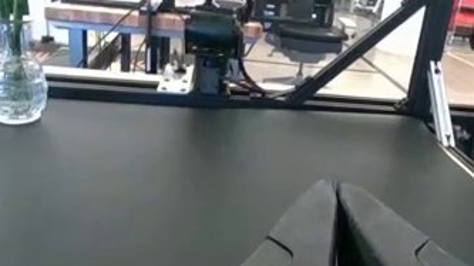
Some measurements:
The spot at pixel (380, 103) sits 78.5 centimeters from the camera.
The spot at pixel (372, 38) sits 72.1 centimeters from the camera.
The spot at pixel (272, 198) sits 48.8 centimeters from the camera.
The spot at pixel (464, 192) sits 52.5 centimeters from the camera.
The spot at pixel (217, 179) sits 51.9 centimeters from the camera.
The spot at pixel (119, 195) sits 47.8 centimeters from the camera.
